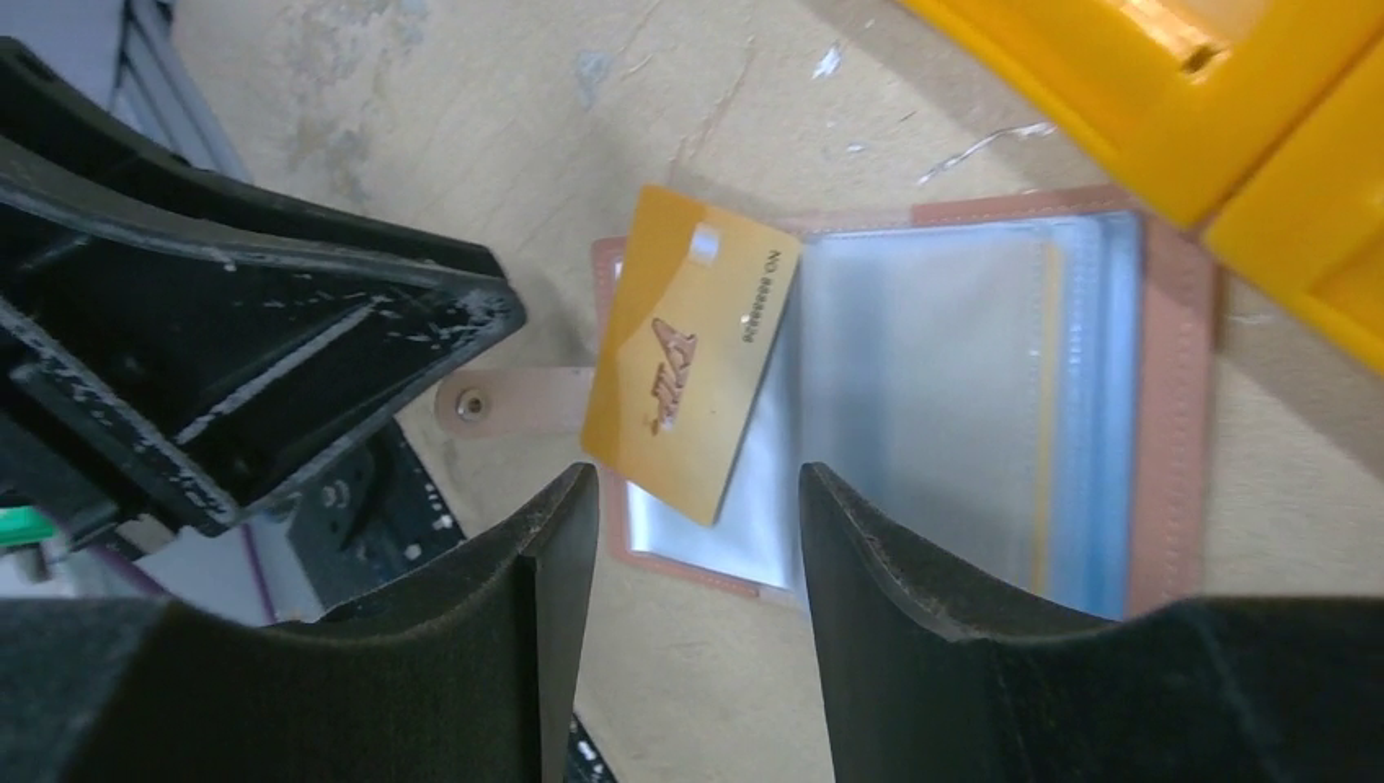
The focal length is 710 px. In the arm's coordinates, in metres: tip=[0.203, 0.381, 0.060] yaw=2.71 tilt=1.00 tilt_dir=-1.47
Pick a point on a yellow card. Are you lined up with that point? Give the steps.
Yellow card: at (709, 268)
Where the gripper would land if lowered straight down: (813, 447)
Offset right in the image ≈ -0.029 m
Offset up in the image ≈ 0.048 m
Image right, in the arm's axes = (cos(yaw), sin(yaw)) = (cos(2.71), sin(2.71)) = (-0.908, 0.418)
Image up, in the arm's axes = (-sin(yaw), cos(yaw)) = (-0.418, -0.908)
Move = offset right × image right + offset up × image up = -0.029 × (-0.908, 0.418) + 0.048 × (-0.418, -0.908) = (0.006, -0.056) m
Target = tip + move = (0.203, 0.381) + (0.006, -0.056) = (0.209, 0.325) m
Distance to move = √(0.006² + (-0.056)²) = 0.056 m
Lined up (within 0.02 m)? 0.056 ≥ 0.02, so no
